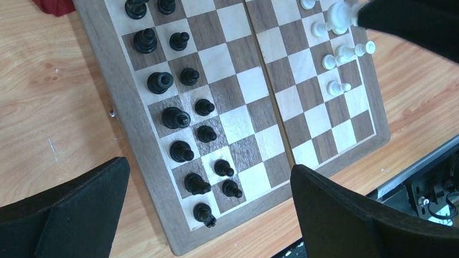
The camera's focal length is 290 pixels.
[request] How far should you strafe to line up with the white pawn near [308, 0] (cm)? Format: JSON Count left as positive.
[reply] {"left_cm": -9.6}
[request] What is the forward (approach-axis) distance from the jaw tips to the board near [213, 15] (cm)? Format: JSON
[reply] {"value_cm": 16.9}
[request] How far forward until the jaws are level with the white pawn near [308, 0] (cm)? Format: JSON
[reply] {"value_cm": 20.9}
